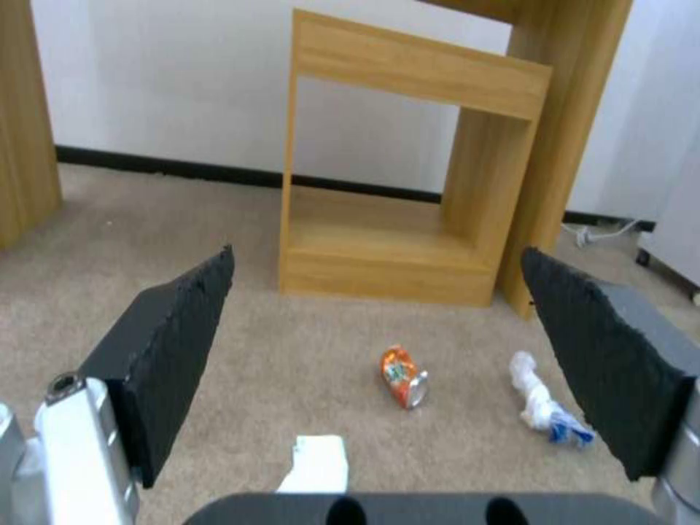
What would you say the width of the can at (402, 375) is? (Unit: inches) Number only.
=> 2.6
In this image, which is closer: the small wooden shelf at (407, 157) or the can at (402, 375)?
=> can
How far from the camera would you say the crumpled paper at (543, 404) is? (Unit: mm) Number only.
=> 656
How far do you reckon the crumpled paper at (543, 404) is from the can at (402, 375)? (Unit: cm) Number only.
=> 26.4
